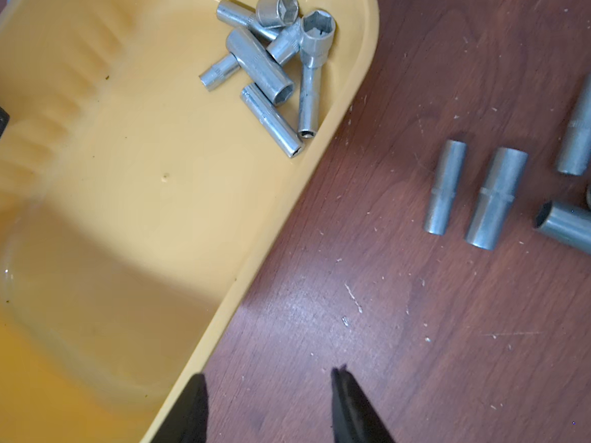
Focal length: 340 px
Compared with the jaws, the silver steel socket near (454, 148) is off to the right.
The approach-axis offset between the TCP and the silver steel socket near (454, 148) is 10.4 cm.
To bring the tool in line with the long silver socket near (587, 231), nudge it right.
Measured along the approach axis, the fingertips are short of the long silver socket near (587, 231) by 7.0 cm.
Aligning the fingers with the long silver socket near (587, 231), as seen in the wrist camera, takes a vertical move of 0.8 cm up.
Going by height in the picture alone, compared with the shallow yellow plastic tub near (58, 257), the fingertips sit lower.
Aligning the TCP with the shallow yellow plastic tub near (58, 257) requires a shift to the left.
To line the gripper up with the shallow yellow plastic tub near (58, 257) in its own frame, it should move 15.4 cm left and 5.1 cm down.
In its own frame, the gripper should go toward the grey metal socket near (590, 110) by 14.0 cm right and 5.3 cm up.
